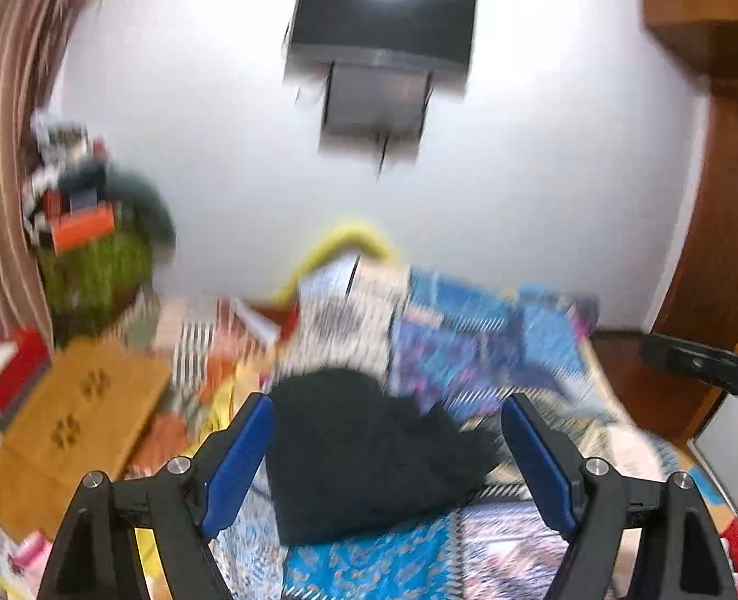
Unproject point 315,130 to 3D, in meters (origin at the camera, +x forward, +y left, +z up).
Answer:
(1.234, 0.223, 0.692)

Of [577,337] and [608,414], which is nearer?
[608,414]

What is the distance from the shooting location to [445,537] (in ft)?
1.072

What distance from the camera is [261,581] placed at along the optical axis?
26.2 cm

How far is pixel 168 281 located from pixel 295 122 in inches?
38.89

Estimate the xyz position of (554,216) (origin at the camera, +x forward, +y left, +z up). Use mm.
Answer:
(1447, -913, 422)

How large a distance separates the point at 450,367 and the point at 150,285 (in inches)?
60.12

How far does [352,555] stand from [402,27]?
5.041ft

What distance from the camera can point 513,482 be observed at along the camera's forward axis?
0.378 meters

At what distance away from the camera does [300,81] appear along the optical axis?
3.712 feet

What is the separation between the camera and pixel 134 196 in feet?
3.486

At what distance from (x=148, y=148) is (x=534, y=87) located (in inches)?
69.49

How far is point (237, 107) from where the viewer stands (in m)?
1.154

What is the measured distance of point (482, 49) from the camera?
3.540 feet

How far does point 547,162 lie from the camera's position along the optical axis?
1.322 m

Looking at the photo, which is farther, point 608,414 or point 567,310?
point 567,310

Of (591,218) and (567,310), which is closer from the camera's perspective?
(567,310)

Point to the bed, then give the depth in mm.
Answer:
(386, 574), 299 mm
